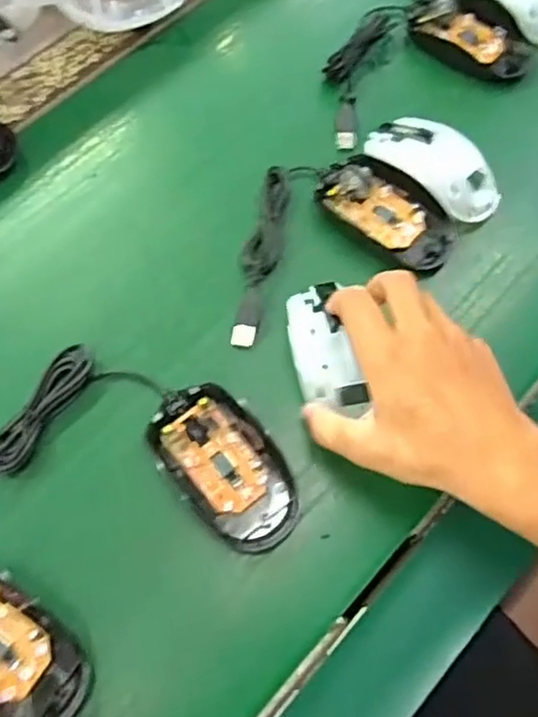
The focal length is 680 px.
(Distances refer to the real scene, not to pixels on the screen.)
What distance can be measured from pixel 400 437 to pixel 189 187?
0.261m

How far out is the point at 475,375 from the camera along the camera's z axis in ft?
1.177

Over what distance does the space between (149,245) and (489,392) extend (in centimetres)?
25.7

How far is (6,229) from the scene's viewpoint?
48.0cm

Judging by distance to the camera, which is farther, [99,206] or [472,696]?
[472,696]

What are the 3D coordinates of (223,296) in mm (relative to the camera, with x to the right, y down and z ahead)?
(-31, -43, 467)

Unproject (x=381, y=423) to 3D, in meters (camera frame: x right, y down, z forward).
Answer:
(0.059, 0.034, 0.359)

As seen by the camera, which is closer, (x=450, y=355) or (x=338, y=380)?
(x=450, y=355)

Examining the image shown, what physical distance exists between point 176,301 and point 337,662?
243 millimetres

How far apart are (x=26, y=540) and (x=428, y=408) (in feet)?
0.786

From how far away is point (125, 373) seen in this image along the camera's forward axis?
17.45 inches

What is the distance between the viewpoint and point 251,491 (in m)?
0.402

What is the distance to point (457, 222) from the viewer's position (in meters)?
0.472

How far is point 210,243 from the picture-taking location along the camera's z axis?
0.484m

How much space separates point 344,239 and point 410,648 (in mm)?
262

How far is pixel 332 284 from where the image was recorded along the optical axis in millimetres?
457

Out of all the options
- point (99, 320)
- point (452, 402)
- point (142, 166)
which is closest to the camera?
point (452, 402)

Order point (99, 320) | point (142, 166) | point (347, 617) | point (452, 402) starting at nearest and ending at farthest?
point (452, 402) → point (347, 617) → point (99, 320) → point (142, 166)

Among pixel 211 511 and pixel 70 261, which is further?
pixel 70 261

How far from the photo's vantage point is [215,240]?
0.485 meters

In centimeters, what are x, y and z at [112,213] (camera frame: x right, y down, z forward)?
(-11.4, -10.6, 49.2)

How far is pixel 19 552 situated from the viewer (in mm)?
394

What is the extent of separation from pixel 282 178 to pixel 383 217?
3.02 inches
